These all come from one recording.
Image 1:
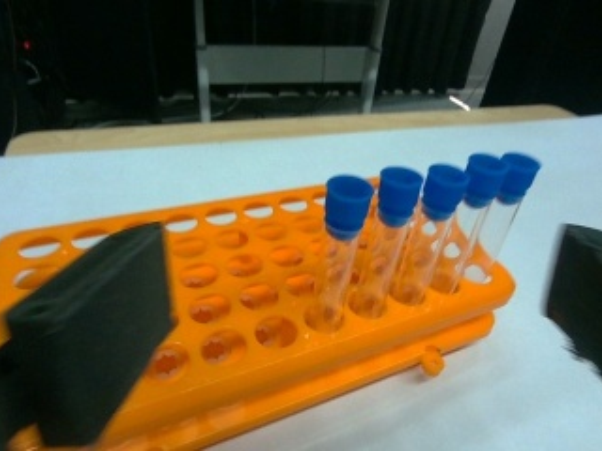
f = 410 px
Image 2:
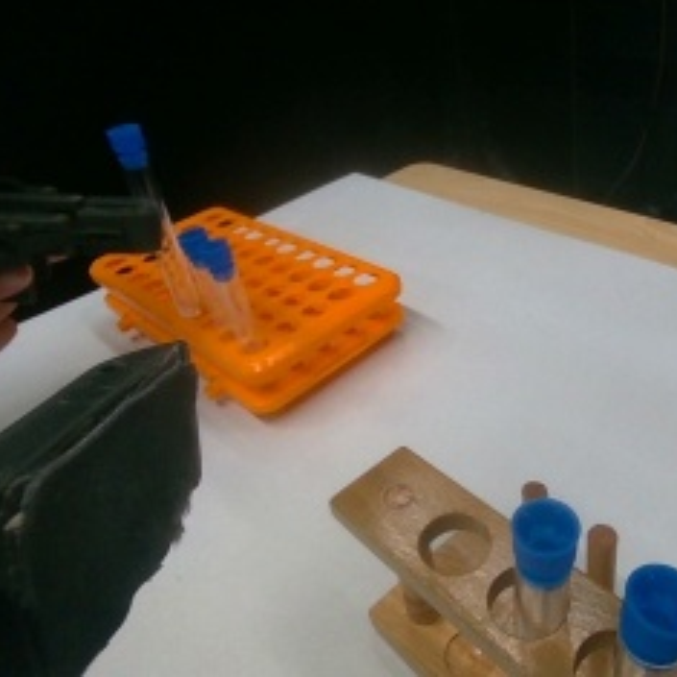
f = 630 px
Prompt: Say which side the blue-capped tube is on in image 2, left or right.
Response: right

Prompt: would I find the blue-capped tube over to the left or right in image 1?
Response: right

